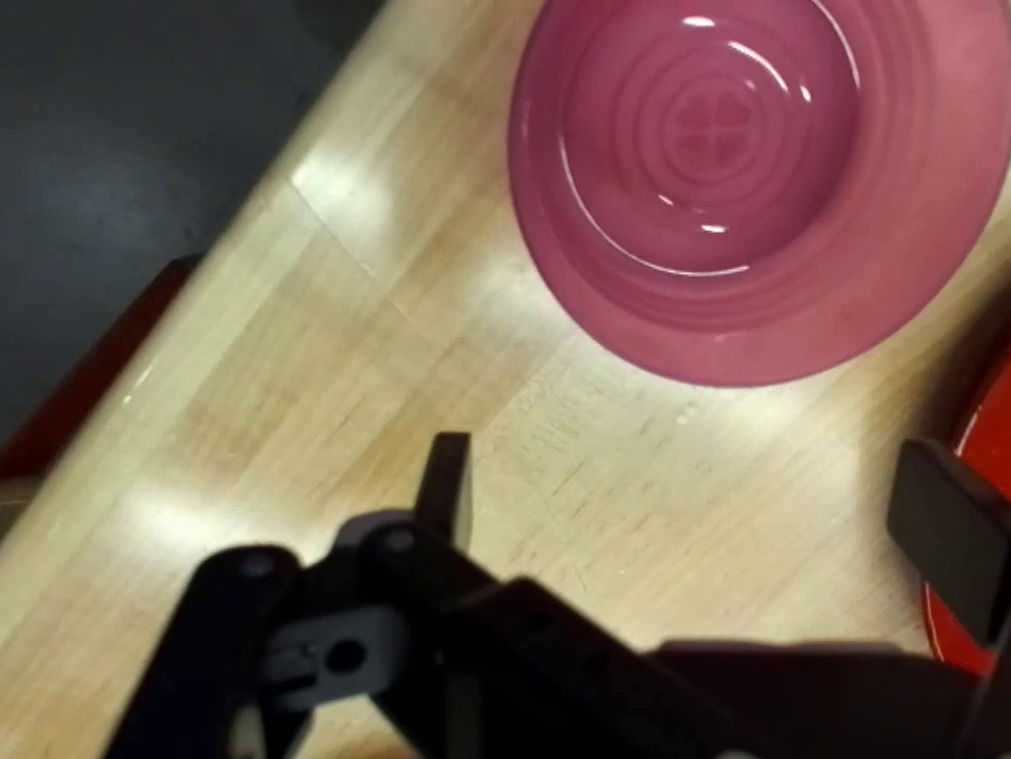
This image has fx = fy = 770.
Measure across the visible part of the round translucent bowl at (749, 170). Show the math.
Actual size ≈ 11.9 cm
Edges: (512, 193), (997, 193)
Size in pixels = 997 − 512 = 485 px
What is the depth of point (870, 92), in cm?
21.5
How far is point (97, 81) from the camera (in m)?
1.091
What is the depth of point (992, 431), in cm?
24.4
